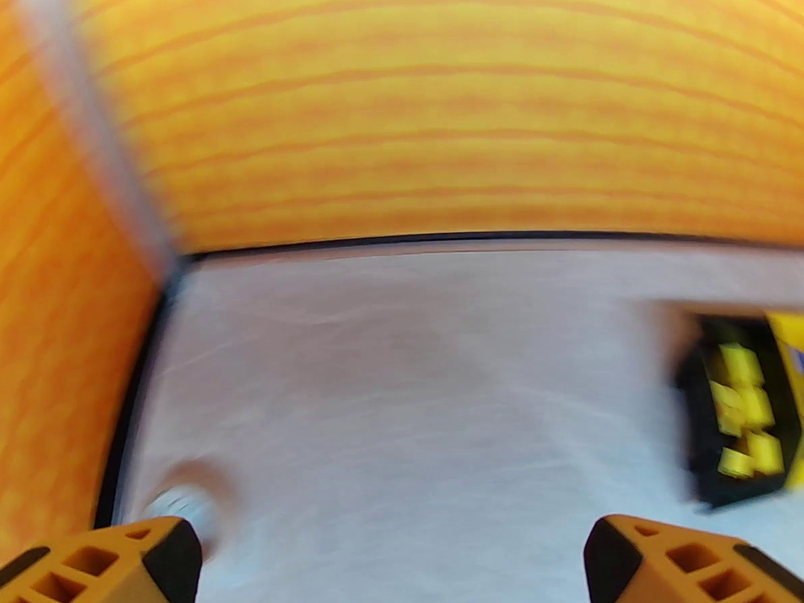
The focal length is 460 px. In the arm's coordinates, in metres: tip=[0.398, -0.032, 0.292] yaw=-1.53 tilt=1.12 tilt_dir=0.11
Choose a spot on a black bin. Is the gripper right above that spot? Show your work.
Black bin: at (700, 422)
Where the gripper would land: (406, 586)
Error right in the picture ≈ 0.272 m
Error up in the picture ≈ 0.092 m
Picture right, in the arm's axes = (cos(yaw), sin(yaw)) = (cos(-1.53), sin(-1.53)) = (0.041, -0.999)
Picture up, in the arm's axes = (-sin(yaw), cos(yaw)) = (0.999, 0.041)
Move = error right * picture right + error up * picture up = 0.272 * (0.041, -0.999) + 0.092 * (0.999, 0.041) = (0.103, -0.268) m
New position = tip + move = (0.398, -0.032) + (0.103, -0.268) = (0.501, -0.300) m
Length of the move = sqrt(0.103^2 + (-0.268)^2) = 0.287 m
Lined up (within 0.02 m)? 0.287 >= 0.02, so no
